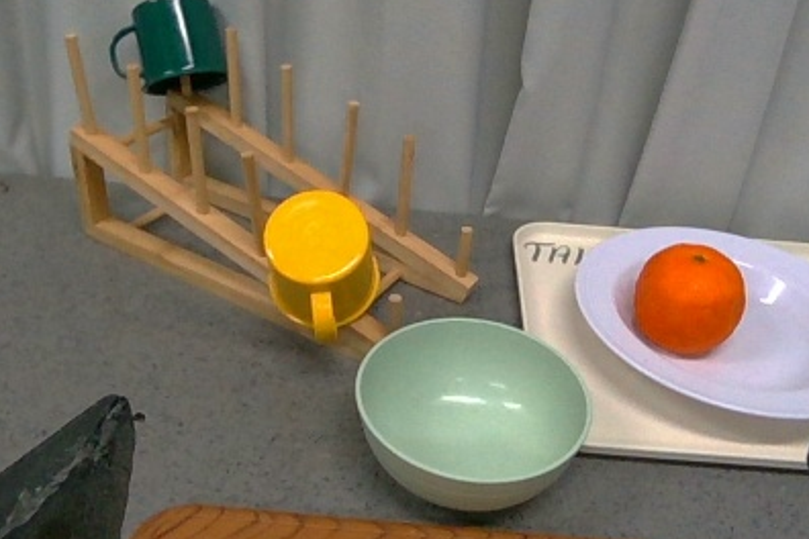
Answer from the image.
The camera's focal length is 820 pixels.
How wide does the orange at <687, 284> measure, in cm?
approximately 7.4cm
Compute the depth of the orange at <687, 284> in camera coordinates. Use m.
approximately 0.559m
